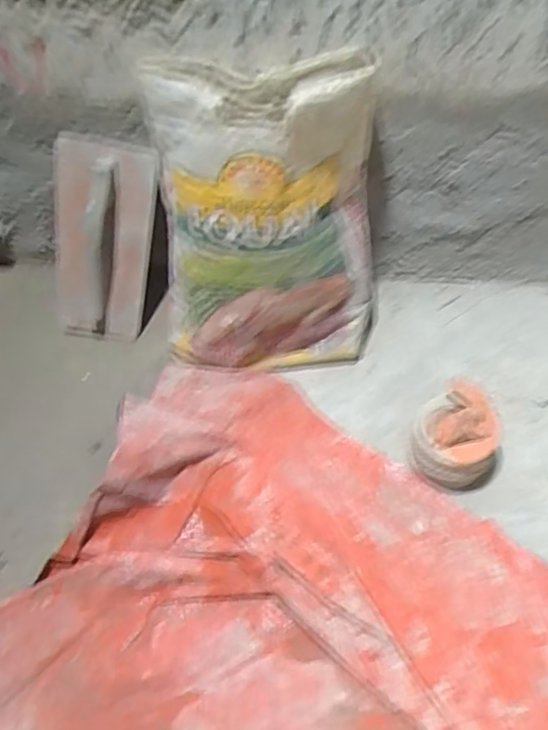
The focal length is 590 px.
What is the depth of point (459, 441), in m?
0.785
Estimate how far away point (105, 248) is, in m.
0.905
